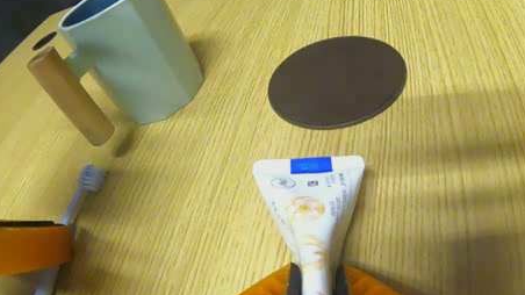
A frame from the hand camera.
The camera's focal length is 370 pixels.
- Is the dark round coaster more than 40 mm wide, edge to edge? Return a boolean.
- True
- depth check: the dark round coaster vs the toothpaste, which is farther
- The dark round coaster.
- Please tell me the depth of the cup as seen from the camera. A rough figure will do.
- 189 mm.
